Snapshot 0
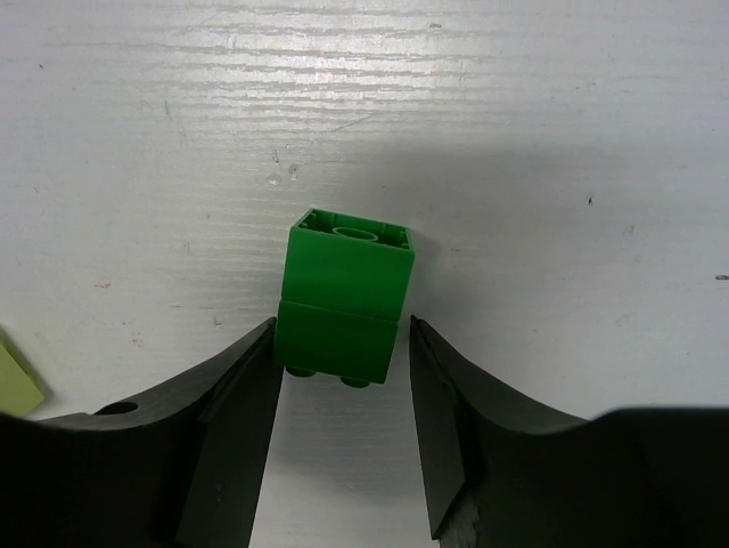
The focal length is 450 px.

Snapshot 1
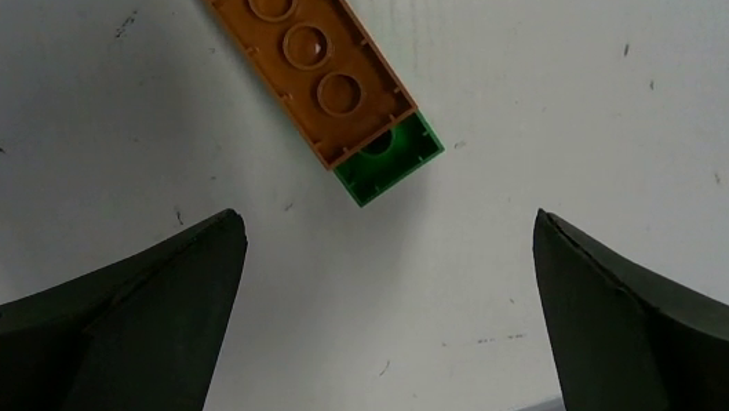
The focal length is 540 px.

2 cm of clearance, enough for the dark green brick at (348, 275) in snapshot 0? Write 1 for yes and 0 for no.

0

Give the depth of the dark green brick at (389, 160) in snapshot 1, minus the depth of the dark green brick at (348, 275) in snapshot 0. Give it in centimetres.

5.1 cm.

